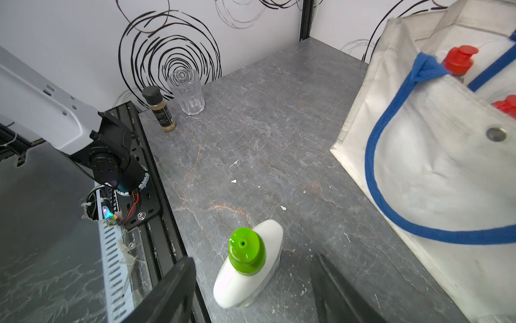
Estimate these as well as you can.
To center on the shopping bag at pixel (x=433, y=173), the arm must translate right.
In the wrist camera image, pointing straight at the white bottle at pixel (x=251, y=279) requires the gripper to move down.
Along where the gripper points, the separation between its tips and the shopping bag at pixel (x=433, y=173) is twelve centimetres.
